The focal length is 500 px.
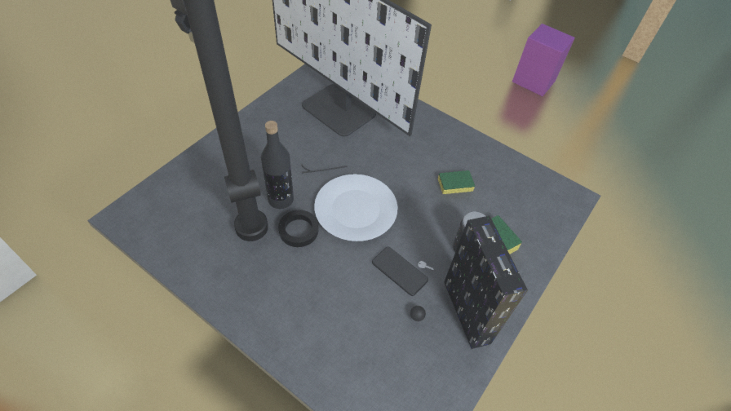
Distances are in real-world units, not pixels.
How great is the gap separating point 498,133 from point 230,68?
1498 millimetres

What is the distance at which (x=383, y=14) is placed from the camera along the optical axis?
1.31m

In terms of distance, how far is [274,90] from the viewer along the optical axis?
1768mm

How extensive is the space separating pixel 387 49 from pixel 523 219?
632mm

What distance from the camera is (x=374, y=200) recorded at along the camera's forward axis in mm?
1495

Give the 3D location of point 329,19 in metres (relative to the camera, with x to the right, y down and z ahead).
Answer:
(-0.107, -0.548, 1.473)

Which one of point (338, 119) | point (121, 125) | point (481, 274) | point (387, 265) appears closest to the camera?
point (481, 274)

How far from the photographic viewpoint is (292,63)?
9.295ft

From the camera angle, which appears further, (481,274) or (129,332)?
(129,332)

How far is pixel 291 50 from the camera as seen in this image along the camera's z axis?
171.0 cm

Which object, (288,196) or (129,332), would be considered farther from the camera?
(129,332)

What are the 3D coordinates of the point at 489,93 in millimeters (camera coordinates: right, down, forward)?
(683, -620, 2772)

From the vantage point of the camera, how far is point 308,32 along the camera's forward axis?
1.58 meters

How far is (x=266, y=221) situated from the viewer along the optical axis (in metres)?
1.39

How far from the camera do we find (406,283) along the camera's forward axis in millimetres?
1330

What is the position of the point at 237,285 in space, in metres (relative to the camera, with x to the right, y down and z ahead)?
(-0.333, 0.210, 1.307)

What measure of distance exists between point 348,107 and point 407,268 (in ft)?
2.10

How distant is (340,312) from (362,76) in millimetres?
708

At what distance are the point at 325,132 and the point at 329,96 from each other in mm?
166

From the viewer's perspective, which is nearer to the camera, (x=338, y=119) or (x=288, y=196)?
(x=288, y=196)

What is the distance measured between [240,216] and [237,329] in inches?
11.56

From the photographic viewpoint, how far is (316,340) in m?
1.23

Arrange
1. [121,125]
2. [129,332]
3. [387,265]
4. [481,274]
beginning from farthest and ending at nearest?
[121,125], [129,332], [387,265], [481,274]
